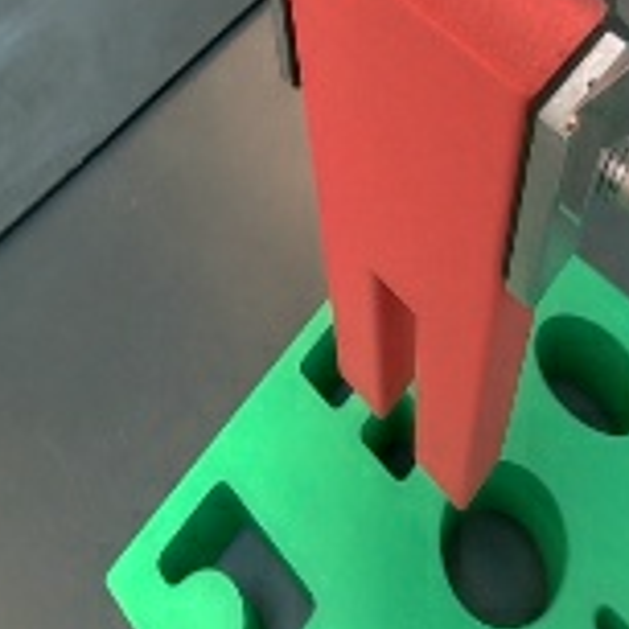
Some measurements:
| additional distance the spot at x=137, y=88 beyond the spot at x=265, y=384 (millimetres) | 149 |
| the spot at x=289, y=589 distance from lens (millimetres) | 308 |
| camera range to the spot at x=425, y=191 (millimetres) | 135 |
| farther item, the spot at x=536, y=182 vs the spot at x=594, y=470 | spot at x=594, y=470 |
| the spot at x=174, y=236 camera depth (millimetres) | 407 |
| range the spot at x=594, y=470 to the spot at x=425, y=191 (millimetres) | 173 |
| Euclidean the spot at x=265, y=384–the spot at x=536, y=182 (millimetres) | 207 |
